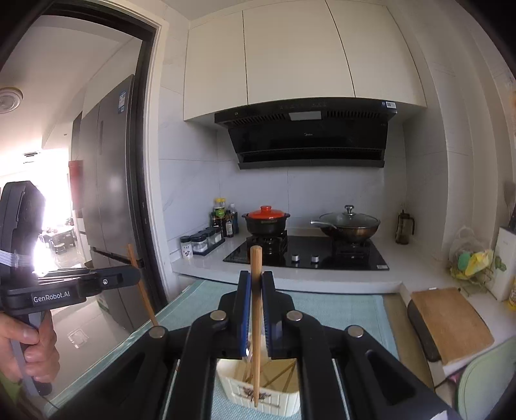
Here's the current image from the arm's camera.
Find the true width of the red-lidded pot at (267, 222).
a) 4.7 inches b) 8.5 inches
b) 8.5 inches
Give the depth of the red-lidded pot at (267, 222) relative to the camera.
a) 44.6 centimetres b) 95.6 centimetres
b) 95.6 centimetres
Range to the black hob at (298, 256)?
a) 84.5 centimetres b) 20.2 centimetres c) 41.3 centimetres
a) 84.5 centimetres
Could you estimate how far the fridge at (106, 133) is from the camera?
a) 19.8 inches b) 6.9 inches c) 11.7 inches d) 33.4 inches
d) 33.4 inches
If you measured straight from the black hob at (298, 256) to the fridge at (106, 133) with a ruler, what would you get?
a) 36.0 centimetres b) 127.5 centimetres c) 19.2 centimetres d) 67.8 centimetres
b) 127.5 centimetres
